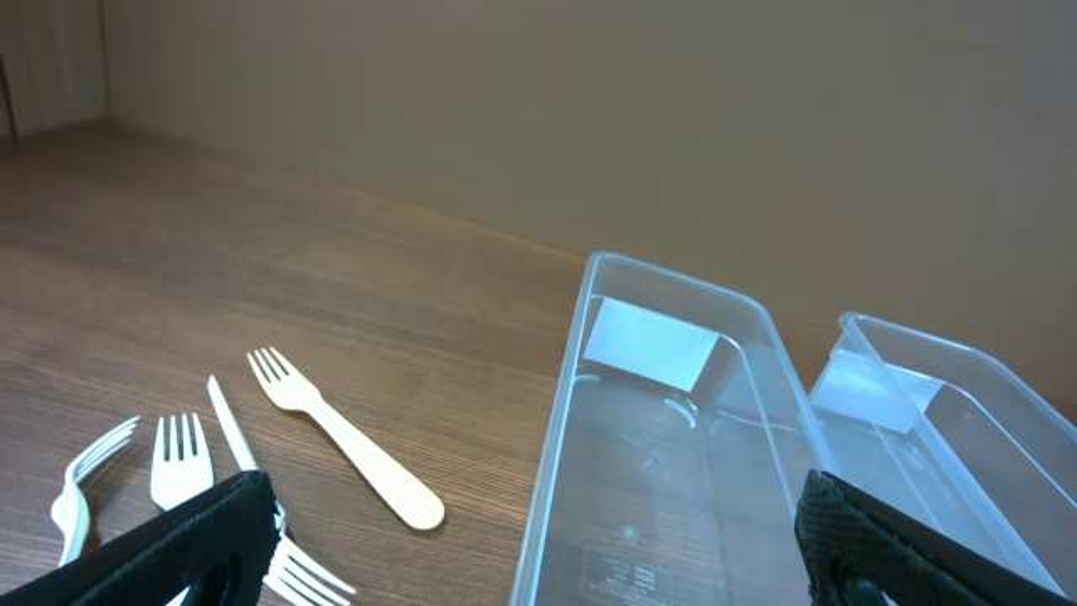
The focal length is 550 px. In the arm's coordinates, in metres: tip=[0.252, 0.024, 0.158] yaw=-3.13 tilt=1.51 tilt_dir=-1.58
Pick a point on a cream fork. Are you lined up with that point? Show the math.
Cream fork: pixel (345, 441)
Spot straight below the gripper: below the image
Gap right in the image: about -0.066 m
Gap up in the image: about 0.163 m
Image right, in the arm's axes = (cos(yaw), sin(yaw)) = (cos(-3.13), sin(-3.13)) = (-1.000, -0.012)
Image up, in the arm's axes = (-sin(yaw), cos(yaw)) = (0.012, -1.000)
Move = gap right * image right + gap up * image up = -0.066 * (-1.000, -0.012) + 0.163 * (0.012, -1.000) = (0.068, -0.162) m
New position = tip + move = (0.252, 0.024) + (0.068, -0.162) = (0.320, -0.138) m
Distance to move = sqrt(0.068^2 + (-0.162)^2) = 0.176 m
Lined up (within 0.02 m)? 0.176 >= 0.02, so no
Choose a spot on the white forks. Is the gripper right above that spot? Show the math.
White forks: pixel (177, 463)
Spot straight below the gripper: below the image
Gap right in the image: about -0.140 m
Gap up in the image: about 0.130 m
Image right, in the arm's axes = (cos(yaw), sin(yaw)) = (cos(-3.13), sin(-3.13)) = (-1.000, -0.012)
Image up, in the arm's axes = (-sin(yaw), cos(yaw)) = (0.012, -1.000)
Move = gap right * image right + gap up * image up = -0.140 * (-1.000, -0.012) + 0.130 * (0.012, -1.000) = (0.142, -0.128) m
New position = tip + move = (0.252, 0.024) + (0.142, -0.128) = (0.394, -0.104) m
Distance to move = sqrt(0.142^2 + (-0.128)^2) = 0.191 m
Lined up (within 0.02 m)? 0.191 >= 0.02, so no
